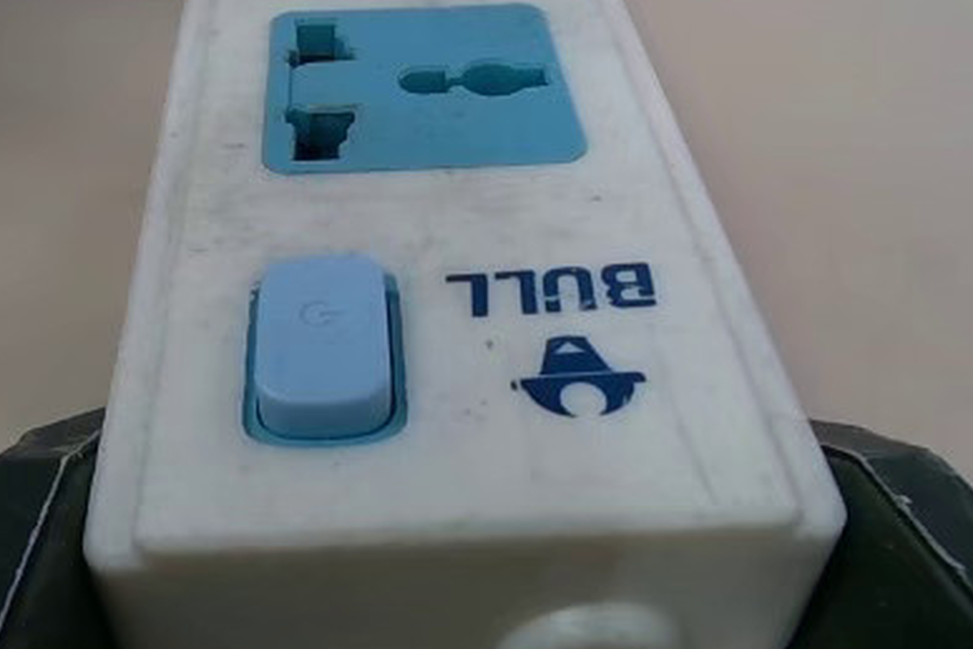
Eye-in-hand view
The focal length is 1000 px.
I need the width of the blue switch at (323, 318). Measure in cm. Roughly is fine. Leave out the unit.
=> 1
